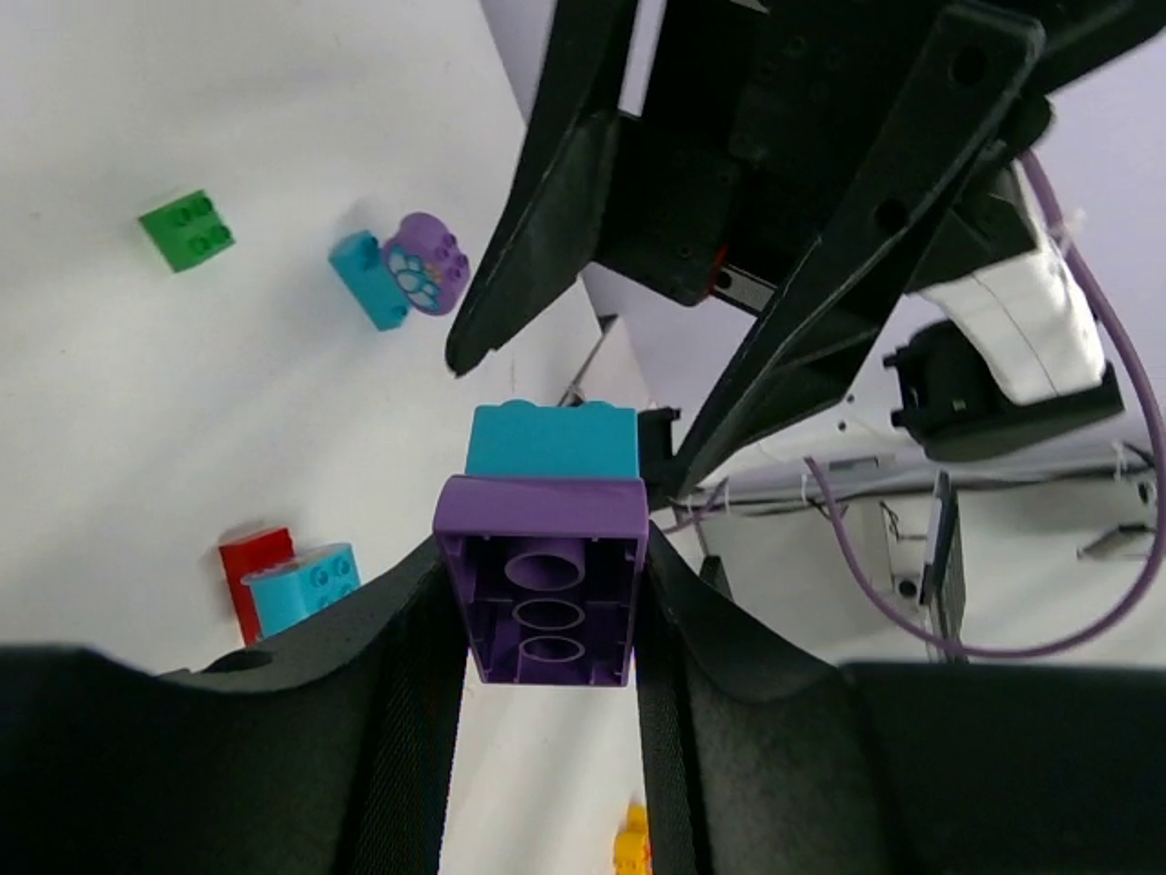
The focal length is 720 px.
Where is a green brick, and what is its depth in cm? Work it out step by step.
Position in the image: (188, 232)
Endpoints: (159, 247), (215, 213)
Apparent size = √((215 − 159)² + (247 − 213)²) = 66 px
True size ≈ 3.4 cm
Distance = focal length × true size / apparent size = 720 × 3.4 / 66 = 37.1 cm
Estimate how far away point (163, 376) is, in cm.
36.2
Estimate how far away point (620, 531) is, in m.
0.102
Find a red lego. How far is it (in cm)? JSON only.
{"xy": [261, 551], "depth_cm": 38.4}
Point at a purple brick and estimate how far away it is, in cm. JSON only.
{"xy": [543, 555], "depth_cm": 12.3}
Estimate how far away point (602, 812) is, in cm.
73.5
